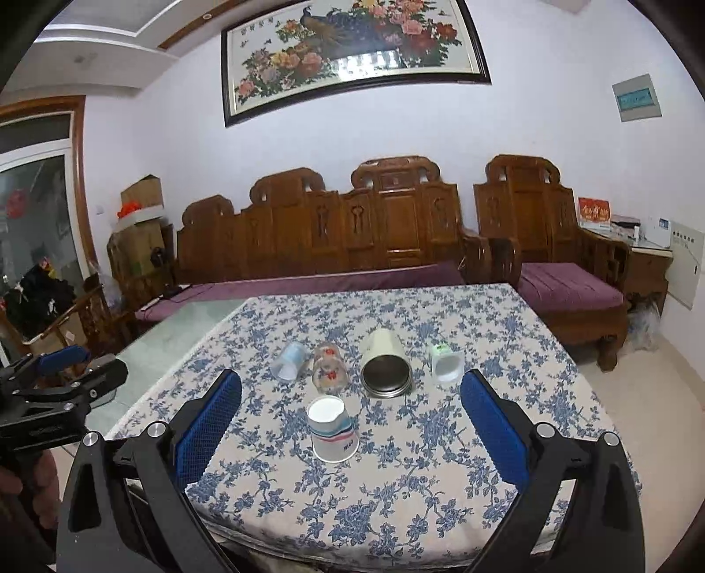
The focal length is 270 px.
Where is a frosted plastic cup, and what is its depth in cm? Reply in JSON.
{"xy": [285, 369], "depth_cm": 54.3}
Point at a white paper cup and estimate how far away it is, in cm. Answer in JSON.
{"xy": [334, 436], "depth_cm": 32.9}
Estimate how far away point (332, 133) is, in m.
1.451
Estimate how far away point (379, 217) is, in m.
1.523
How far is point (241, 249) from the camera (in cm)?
176.4
